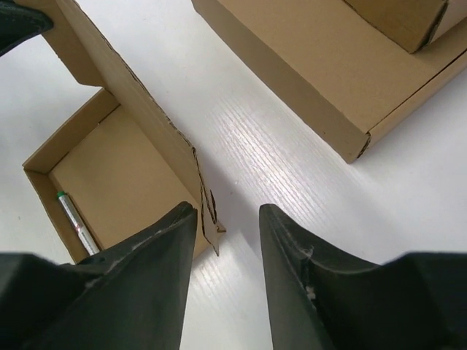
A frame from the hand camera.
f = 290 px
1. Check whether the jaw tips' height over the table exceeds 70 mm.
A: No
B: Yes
B
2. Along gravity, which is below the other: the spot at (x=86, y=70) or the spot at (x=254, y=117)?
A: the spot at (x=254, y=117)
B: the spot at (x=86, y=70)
A
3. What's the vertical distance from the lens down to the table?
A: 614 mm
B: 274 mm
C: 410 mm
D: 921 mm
B
